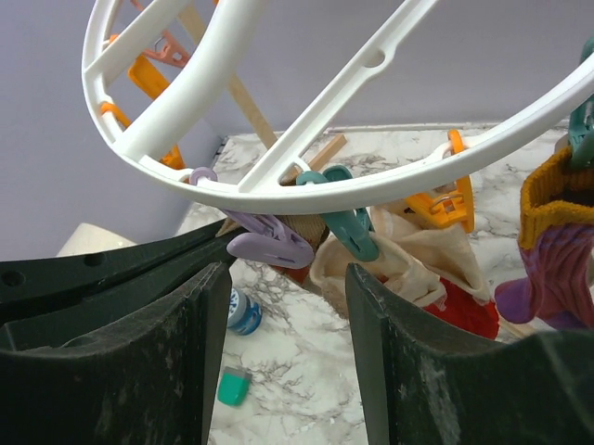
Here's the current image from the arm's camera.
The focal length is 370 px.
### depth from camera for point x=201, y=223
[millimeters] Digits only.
817

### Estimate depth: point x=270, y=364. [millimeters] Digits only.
572

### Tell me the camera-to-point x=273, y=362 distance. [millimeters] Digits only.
573

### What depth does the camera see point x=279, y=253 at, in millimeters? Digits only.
191

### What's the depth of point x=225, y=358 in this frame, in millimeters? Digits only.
612

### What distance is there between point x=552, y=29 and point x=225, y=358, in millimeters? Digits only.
685

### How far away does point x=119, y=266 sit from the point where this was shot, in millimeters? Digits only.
174

